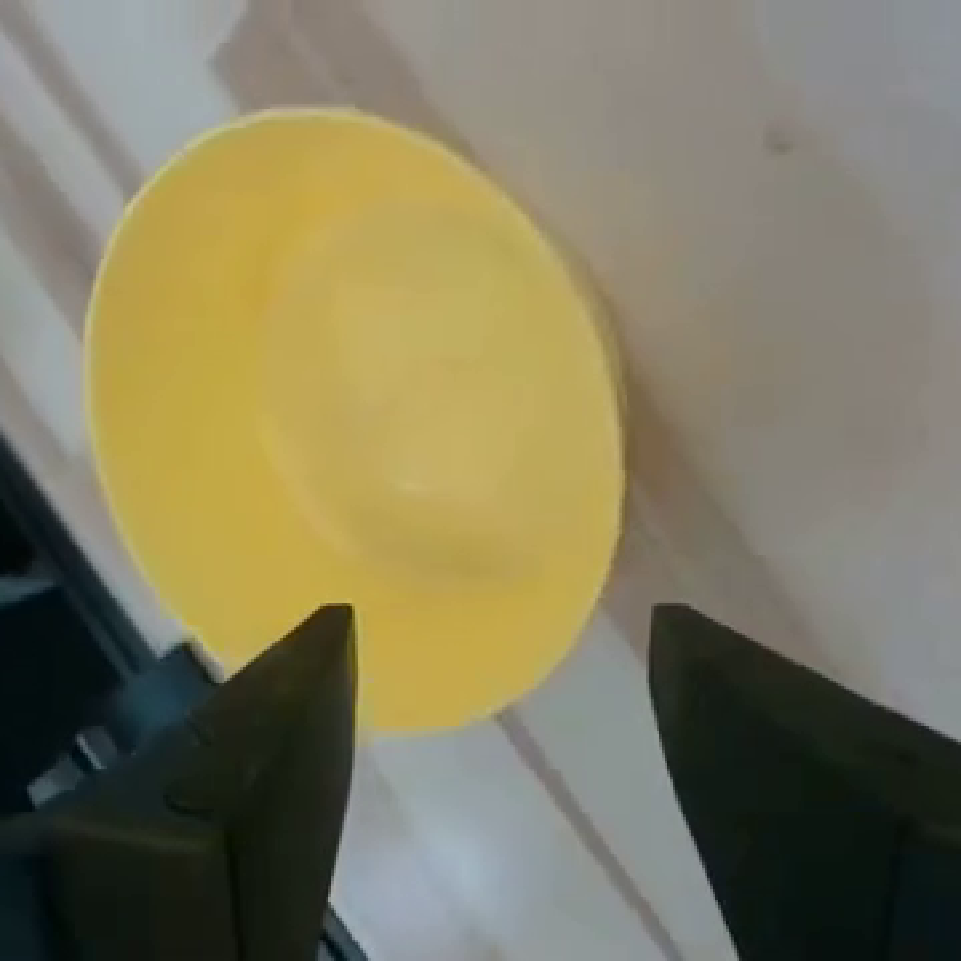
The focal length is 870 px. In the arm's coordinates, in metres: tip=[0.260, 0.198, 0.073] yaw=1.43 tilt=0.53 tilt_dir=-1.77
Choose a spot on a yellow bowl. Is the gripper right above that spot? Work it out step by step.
Yellow bowl: pixel (353, 377)
Spot straight below the gripper: (617, 521)
Error right in the picture ≈ -0.075 m
Error up in the picture ≈ 0.011 m
Picture right, in the arm's axes = (cos(yaw), sin(yaw)) = (cos(1.43), sin(1.43)) = (0.140, 0.990)
Picture up, in the arm's axes = (-sin(yaw), cos(yaw)) = (-0.990, 0.140)
Move = error right * picture right + error up * picture up = -0.075 * (0.140, 0.990) + 0.011 * (-0.990, 0.140) = (-0.021, -0.073) m
Goal = tip + move = (0.260, 0.198) + (-0.021, -0.073) = (0.239, 0.125) m
Length of the move = sqrt((-0.021)^2 + (-0.073)^2) = 0.076 m
Lined up (within 0.02 m)? 0.076 >= 0.02, so no
